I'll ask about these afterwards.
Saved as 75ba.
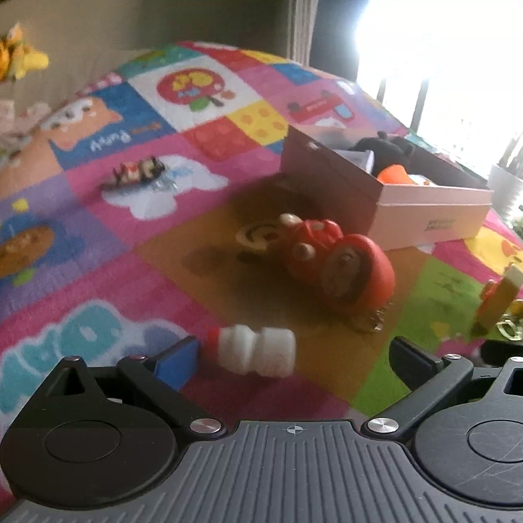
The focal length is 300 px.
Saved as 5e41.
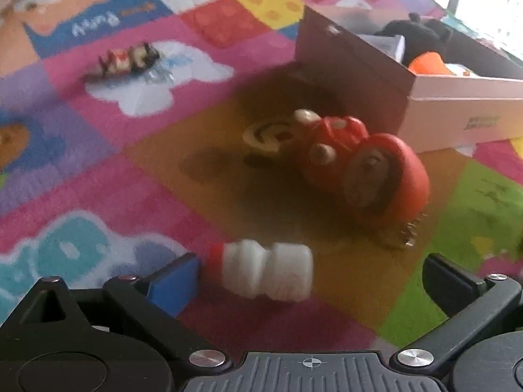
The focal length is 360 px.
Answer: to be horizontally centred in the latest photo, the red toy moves left.
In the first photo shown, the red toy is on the right.
